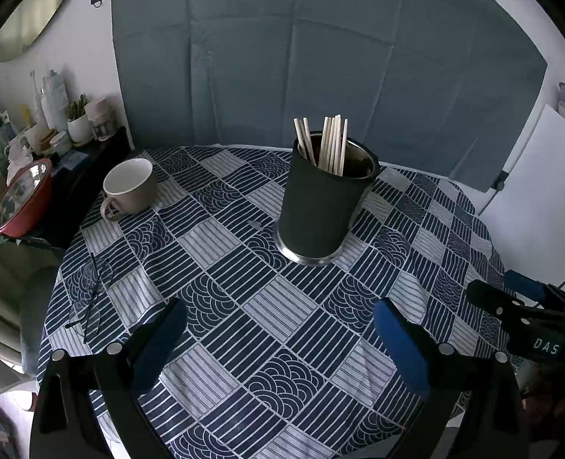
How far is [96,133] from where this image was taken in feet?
1.257

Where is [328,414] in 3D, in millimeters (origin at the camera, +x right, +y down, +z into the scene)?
(57, 224, 212)

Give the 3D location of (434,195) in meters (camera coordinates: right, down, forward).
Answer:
(0.422, -0.098, 0.538)

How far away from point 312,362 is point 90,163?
0.545 m

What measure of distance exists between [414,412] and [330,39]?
641 millimetres

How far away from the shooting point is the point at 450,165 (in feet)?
1.825

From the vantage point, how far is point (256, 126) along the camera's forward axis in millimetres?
492

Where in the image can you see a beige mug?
(131, 187)

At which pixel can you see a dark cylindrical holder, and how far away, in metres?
[323,204], 0.263 metres

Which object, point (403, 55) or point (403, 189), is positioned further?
point (403, 189)

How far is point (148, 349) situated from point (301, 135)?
0.854ft

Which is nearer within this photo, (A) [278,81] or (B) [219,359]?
(B) [219,359]

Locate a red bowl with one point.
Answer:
(22, 199)

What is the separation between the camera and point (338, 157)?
0.981ft

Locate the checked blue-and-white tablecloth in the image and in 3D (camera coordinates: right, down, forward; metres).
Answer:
(280, 310), at (-0.003, 0.108, 0.299)

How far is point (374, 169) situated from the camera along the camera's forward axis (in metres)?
0.255

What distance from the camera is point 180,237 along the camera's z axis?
1.147 ft

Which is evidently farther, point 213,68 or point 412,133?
point 412,133

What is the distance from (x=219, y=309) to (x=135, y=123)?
0.491 metres

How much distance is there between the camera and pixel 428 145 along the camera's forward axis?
512 mm

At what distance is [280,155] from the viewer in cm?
53.0
